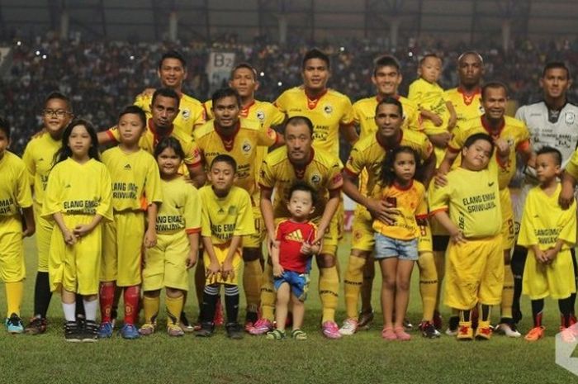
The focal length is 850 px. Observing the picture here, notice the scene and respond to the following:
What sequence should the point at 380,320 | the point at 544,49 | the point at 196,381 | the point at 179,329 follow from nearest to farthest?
the point at 196,381 → the point at 179,329 → the point at 380,320 → the point at 544,49

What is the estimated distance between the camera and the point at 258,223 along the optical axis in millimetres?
7980

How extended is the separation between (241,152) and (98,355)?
7.94ft

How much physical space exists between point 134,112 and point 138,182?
23.6 inches

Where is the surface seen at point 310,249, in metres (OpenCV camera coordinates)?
(0.18, 0.50, 7.32)

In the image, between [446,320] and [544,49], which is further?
[544,49]

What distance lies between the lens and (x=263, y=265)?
8281mm

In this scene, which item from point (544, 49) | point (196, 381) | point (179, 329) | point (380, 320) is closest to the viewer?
point (196, 381)

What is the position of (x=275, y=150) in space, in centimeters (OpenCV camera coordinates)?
(-12, -37, 769)

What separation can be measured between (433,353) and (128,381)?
2.44 meters

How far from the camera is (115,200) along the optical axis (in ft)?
23.9

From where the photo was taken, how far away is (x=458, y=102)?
27.6ft

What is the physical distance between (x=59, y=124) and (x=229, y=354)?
2.70 m

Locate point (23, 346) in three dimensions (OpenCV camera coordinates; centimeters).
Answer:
(-205, 119, 657)

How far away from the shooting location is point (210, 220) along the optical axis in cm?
750

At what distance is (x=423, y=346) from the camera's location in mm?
6941

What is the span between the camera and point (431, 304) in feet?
25.1

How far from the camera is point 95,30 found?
41.2 m

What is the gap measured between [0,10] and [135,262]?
119ft

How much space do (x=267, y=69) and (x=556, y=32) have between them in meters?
13.9

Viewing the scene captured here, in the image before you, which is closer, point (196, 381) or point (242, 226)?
point (196, 381)

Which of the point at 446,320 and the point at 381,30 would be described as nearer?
the point at 446,320

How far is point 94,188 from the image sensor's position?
7.00m
